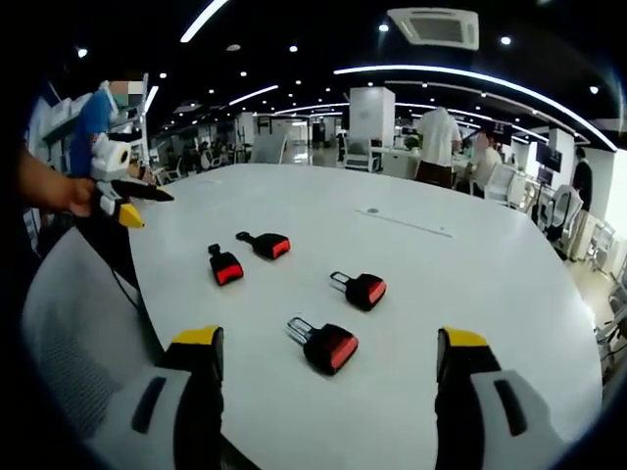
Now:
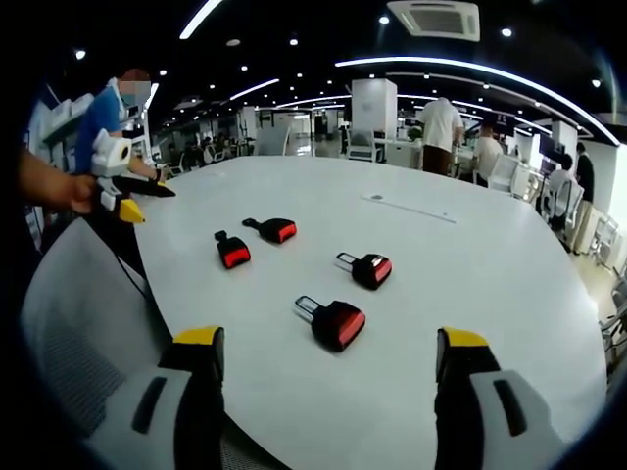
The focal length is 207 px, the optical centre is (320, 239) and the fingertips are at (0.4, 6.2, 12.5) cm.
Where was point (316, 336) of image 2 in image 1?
[309, 359]
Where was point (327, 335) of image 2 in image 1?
[319, 359]
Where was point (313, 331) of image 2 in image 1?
[306, 354]
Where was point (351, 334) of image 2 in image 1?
[343, 358]
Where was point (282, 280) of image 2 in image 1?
[275, 298]
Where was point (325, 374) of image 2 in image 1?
[318, 397]
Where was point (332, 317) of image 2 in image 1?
[324, 342]
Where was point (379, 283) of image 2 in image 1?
[373, 304]
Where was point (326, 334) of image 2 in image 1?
[319, 358]
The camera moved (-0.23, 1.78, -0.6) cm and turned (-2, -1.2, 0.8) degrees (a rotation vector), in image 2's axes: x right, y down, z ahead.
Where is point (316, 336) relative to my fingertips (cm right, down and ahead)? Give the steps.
Match in image 1: (309, 359)
Lens distortion: too large to triangulate
Depth by eye ≈ 21.4 cm
Right of the camera ≈ -0.4 cm
Down from the camera ≈ 10.9 cm
From the fingertips = (right, down, depth) − fingertips = (-0.4, 10.9, 21.4) − (0.4, 6.2, 12.5) = (-0.8, 4.7, 8.9) cm
Would the fingertips close on that exact spot? no
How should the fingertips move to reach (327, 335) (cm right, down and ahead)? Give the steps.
Match in image 1: (319, 359)
Lens distortion: too large to triangulate
Depth by eye ≈ 20.3 cm
Right of the camera ≈ 0.7 cm
Down from the camera ≈ 10.2 cm
From the fingertips = (right, down, depth) − fingertips = (0.7, 10.2, 20.3) − (0.4, 6.2, 12.5) = (0.3, 4.0, 7.8) cm
Would the fingertips close on that exact spot? no
